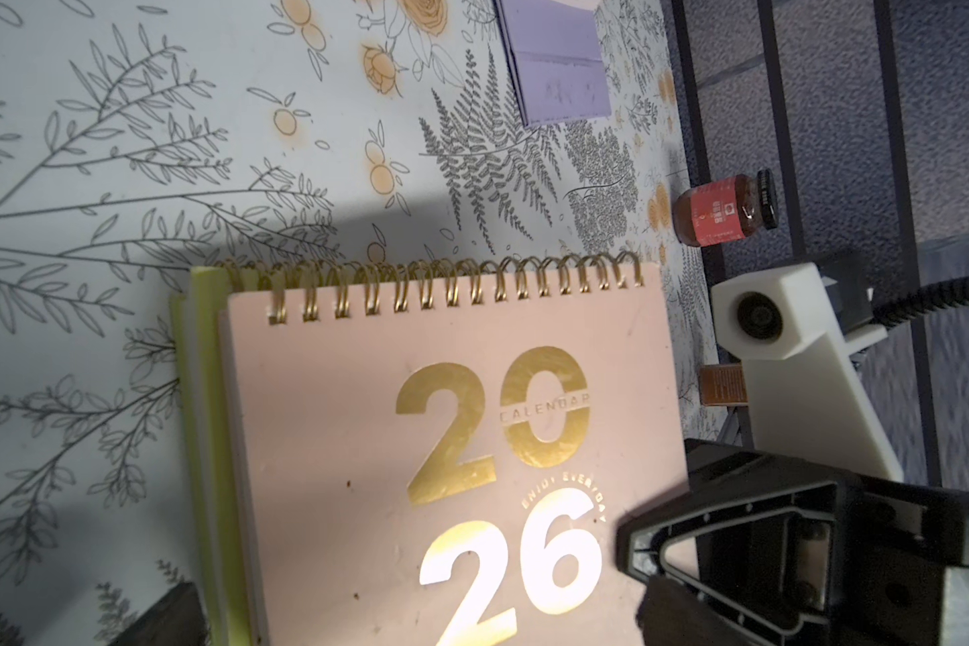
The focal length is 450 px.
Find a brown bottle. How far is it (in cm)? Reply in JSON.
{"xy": [723, 210], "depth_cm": 46.1}
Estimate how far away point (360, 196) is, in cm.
17.4
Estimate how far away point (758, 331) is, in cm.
18.5
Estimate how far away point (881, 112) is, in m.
0.494
